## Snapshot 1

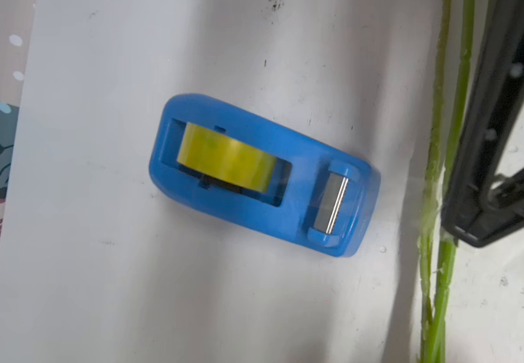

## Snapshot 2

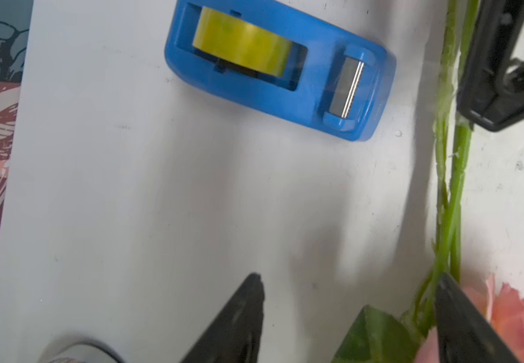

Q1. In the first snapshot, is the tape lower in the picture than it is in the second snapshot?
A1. yes

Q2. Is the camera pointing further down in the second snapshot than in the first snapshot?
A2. yes

